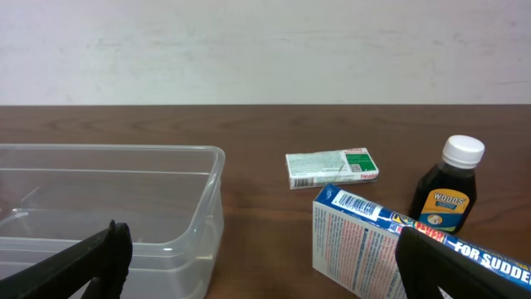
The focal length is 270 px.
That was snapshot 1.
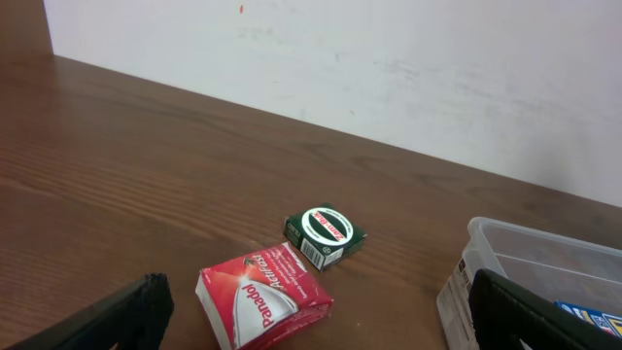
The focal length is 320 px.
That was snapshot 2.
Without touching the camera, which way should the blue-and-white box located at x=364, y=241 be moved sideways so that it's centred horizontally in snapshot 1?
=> left
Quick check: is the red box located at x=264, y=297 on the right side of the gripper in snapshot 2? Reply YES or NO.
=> NO
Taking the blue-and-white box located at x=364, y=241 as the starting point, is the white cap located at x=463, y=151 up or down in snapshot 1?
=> up
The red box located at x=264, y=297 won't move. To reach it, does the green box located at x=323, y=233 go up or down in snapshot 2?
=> down
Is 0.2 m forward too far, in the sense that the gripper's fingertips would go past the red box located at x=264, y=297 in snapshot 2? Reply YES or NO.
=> YES
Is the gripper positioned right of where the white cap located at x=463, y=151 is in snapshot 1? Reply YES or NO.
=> NO
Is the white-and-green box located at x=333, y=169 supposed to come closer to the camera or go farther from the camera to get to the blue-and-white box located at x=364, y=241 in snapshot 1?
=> closer
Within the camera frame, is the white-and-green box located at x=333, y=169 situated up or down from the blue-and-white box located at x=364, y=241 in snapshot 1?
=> up
